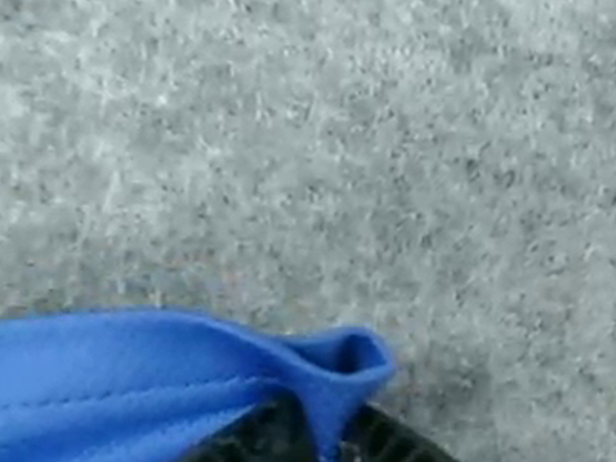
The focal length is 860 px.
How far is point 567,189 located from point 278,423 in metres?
0.062

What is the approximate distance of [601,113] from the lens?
14.2 cm

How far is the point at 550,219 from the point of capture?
142 millimetres

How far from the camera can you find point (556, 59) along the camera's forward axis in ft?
0.466

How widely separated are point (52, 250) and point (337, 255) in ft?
0.146

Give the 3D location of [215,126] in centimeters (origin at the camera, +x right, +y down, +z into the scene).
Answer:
(-1.4, -1.6, 14.0)

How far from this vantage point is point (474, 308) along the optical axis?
0.463 feet

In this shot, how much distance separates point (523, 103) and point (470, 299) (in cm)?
3.3

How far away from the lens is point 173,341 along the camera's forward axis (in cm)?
12.8

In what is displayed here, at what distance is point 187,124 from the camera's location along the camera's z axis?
140 mm

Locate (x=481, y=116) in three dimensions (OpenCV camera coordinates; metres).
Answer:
(0.028, -0.019, 0.142)

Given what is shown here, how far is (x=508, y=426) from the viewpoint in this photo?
0.462 ft

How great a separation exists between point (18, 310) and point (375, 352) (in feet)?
0.184

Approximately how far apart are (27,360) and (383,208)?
2.31 inches

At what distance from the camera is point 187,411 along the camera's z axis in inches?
5.12

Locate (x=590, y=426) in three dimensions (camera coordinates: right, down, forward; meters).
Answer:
(0.048, 0.033, 0.142)

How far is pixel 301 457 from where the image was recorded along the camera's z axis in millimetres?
123
